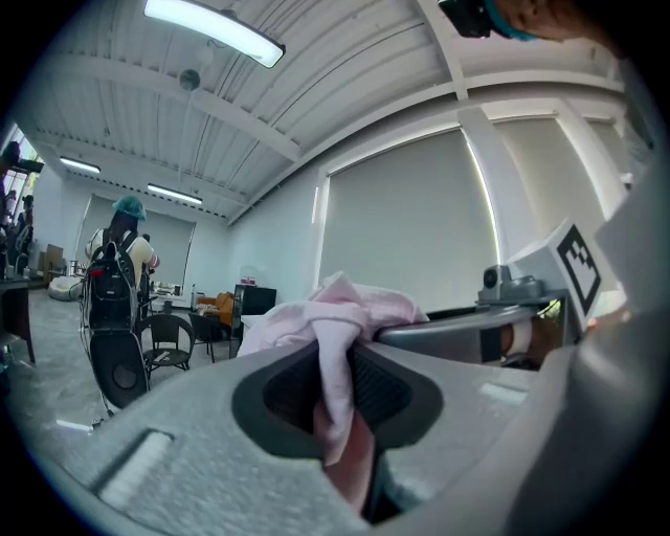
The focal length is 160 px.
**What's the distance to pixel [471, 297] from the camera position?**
Approximately 30.5 inches.

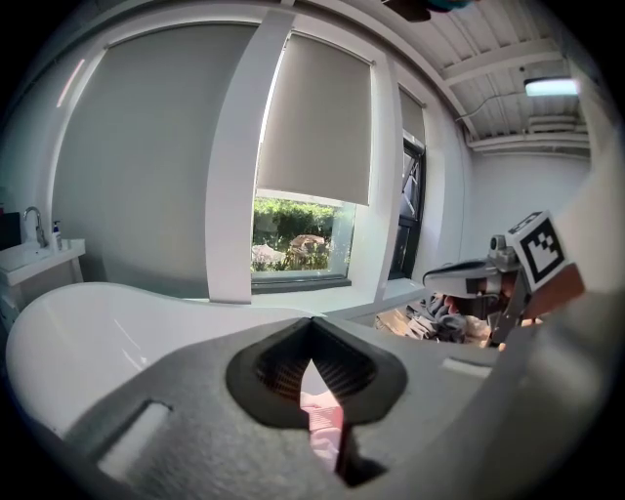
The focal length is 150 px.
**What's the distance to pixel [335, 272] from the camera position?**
Approximately 49.6 inches.

